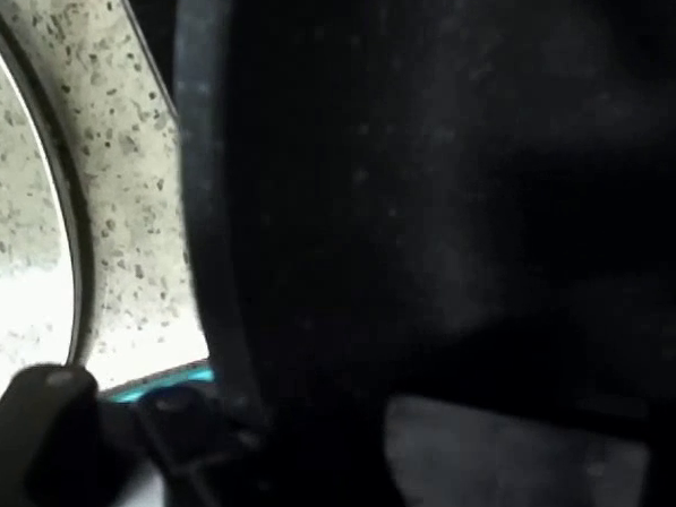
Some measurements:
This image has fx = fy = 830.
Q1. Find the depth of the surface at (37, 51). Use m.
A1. 0.26 m

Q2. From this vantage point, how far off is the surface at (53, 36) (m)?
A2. 0.25 m

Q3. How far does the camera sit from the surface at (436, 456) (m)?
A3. 0.14 m

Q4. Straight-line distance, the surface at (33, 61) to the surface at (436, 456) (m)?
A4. 0.19 m

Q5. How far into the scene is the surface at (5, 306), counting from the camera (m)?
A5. 0.30 m

